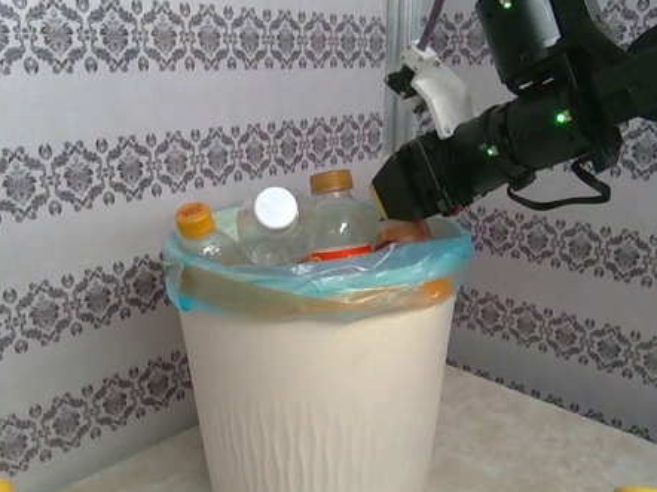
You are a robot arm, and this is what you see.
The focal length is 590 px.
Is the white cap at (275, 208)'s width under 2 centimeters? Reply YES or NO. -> NO.
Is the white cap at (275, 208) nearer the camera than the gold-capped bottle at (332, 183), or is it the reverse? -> The white cap.
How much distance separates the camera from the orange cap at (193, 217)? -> 47.8 centimeters.
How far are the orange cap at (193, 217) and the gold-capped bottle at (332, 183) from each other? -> 12.4 centimeters.
